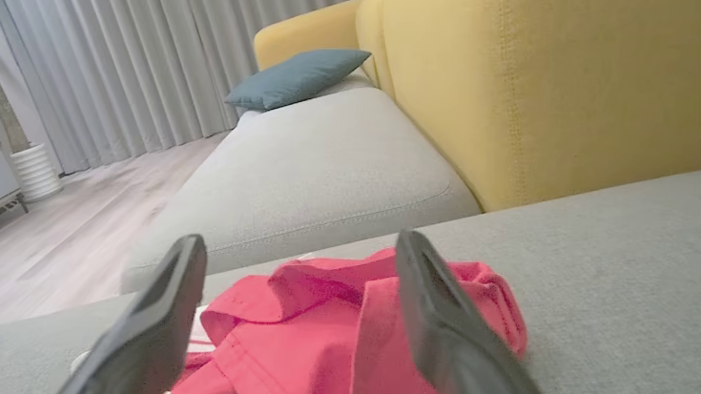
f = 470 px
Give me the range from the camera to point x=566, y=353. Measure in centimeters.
27.3 cm
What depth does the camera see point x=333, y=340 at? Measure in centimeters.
24.2 cm
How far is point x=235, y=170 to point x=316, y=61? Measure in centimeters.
102.4 cm
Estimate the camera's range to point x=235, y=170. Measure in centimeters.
93.4 cm
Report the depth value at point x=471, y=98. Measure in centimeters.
64.8 cm
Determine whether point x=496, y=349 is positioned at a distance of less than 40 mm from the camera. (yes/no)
No
